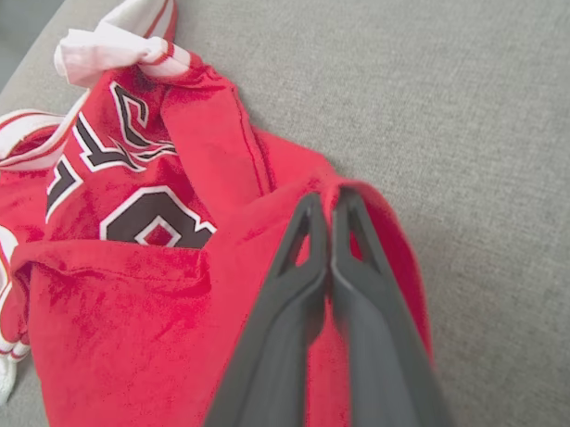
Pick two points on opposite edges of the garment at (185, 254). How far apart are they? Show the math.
Real size ≈ 14.7 cm
Endpoints: (44, 395), (295, 145)
Size in the image = √((295 - 44)² + (395 - 145)²) = 354 px
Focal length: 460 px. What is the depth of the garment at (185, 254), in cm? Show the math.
Depth = focal length · real size / size in the image = 460 · 14.7 / 354 = 19.1 cm
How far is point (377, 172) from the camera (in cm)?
18.6
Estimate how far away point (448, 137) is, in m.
0.18
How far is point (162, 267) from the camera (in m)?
0.19
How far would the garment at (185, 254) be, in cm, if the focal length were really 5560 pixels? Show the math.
Depth = focal length · real size / size in the image = 5560 · 14.7 / 354 = 230.9 cm
